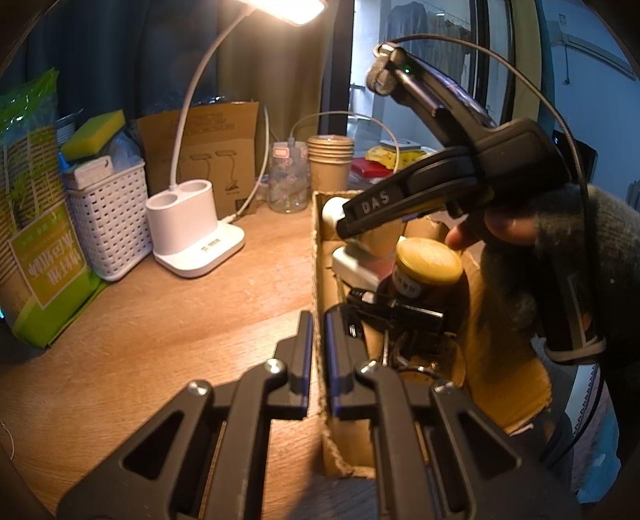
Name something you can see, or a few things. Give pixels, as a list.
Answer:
- grey knitted fingerless glove [615,230]

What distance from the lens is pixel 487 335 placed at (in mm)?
137

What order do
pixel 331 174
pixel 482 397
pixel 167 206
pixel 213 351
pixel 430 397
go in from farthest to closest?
1. pixel 331 174
2. pixel 167 206
3. pixel 213 351
4. pixel 482 397
5. pixel 430 397

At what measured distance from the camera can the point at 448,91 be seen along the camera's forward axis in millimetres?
82

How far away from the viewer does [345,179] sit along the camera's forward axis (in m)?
0.369

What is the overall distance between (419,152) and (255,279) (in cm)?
48.1

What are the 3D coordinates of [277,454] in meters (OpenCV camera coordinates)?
(-0.024, 0.118, 0.112)

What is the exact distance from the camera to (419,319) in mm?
154

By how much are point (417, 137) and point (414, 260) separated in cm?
265.2

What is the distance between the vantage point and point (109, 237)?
19.3 centimetres

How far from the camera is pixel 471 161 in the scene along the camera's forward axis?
84 millimetres

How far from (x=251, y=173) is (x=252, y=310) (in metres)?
0.214

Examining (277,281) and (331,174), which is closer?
(277,281)

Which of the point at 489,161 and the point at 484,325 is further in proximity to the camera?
the point at 484,325

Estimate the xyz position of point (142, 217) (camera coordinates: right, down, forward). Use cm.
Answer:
(-21.5, -5.1, 24.3)

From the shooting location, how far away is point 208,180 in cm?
30.7

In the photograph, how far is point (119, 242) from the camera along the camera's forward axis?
210 millimetres

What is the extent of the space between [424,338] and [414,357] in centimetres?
1.7
